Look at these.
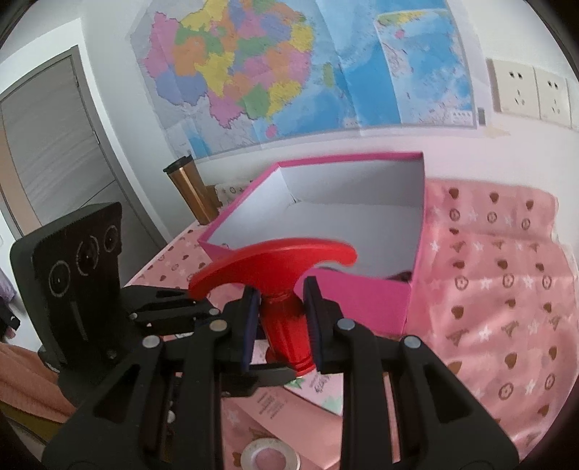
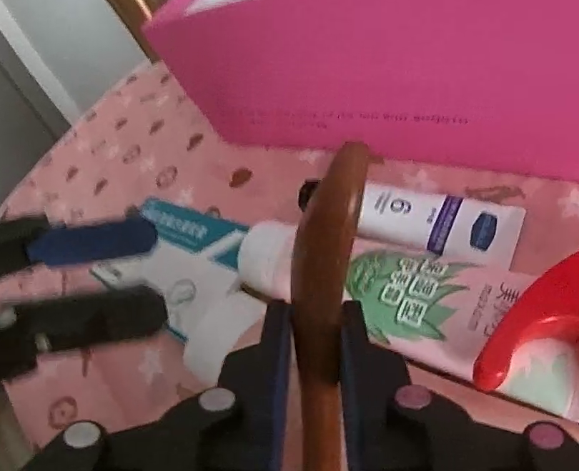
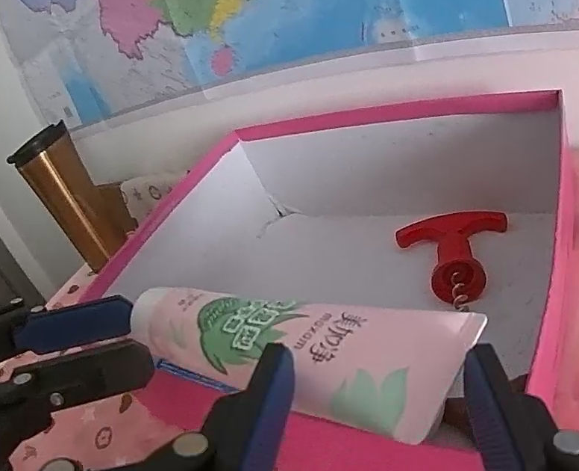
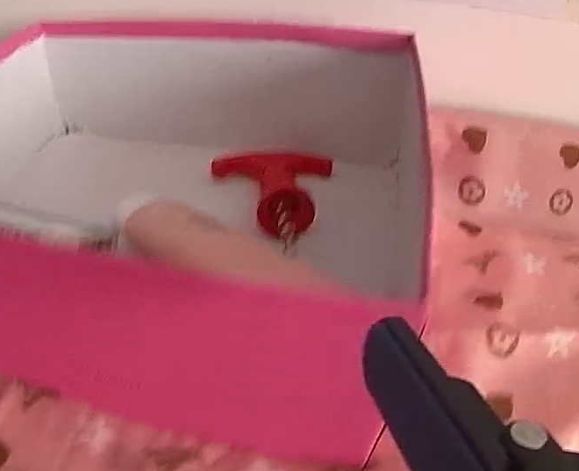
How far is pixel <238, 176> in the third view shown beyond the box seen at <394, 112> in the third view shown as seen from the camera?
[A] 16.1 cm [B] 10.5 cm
[B] 10.5 cm
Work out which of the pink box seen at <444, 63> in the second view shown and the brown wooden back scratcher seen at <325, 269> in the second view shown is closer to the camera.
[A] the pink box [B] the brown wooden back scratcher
[B] the brown wooden back scratcher
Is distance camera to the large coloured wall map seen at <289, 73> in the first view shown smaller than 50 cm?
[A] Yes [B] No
[A] Yes
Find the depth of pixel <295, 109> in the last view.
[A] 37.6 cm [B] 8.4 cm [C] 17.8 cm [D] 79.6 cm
[A] 37.6 cm
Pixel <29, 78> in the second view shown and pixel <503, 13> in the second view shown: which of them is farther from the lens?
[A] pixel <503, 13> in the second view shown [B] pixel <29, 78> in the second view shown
[B] pixel <29, 78> in the second view shown
